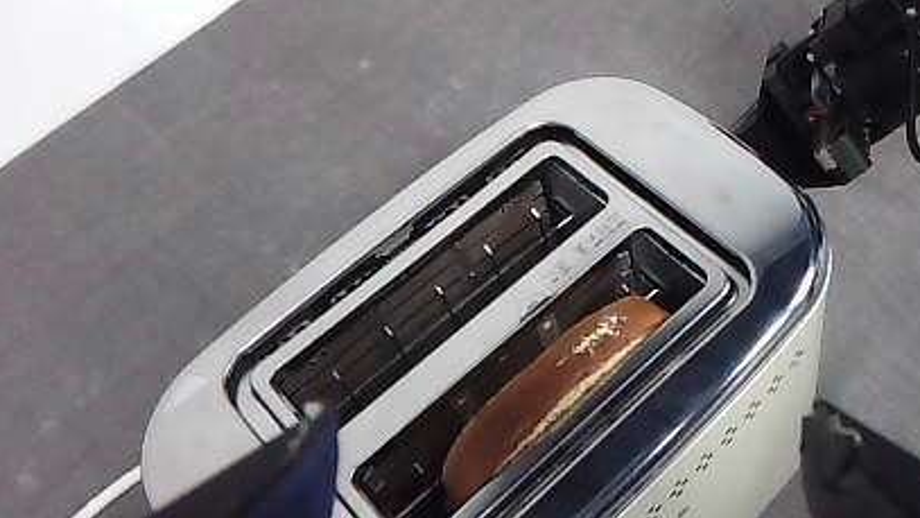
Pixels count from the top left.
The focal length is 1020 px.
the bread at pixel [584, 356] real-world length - 10 cm
